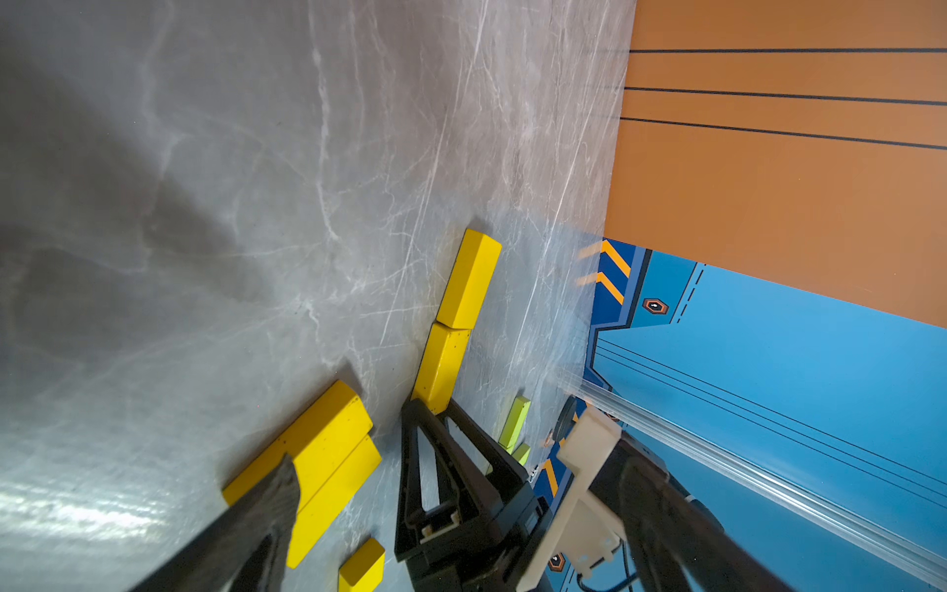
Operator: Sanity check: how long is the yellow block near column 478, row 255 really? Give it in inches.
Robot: 2.3 inches
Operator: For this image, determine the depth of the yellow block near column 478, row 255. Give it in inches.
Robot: 8.3 inches
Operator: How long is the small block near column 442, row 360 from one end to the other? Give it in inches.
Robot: 2.0 inches
